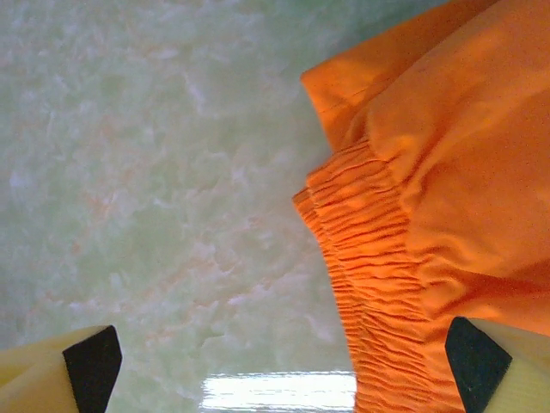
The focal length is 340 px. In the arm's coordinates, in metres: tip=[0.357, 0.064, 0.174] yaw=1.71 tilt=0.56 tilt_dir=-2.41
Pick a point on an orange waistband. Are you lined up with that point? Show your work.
Orange waistband: at (378, 259)
Spot straight below the gripper: (343, 274)
Gap right in the image ≈ 0.021 m
Gap up in the image ≈ 0.010 m
Image right, in the arm's axes = (cos(yaw), sin(yaw)) = (cos(1.71), sin(1.71)) = (-0.139, 0.990)
Image up, in the arm's axes = (-sin(yaw), cos(yaw)) = (-0.990, -0.139)
Move = gap right · image right + gap up · image up = 0.021 · (-0.139, 0.990) + 0.010 · (-0.990, -0.139) = (-0.013, 0.019) m
Goal = tip + move = (0.357, 0.064) + (-0.013, 0.019) = (0.344, 0.083) m
Length of the move = √((-0.013)² + 0.019²) = 0.023 m
Lined up (within 0.02 m)? 0.023 ≥ 0.02, so no
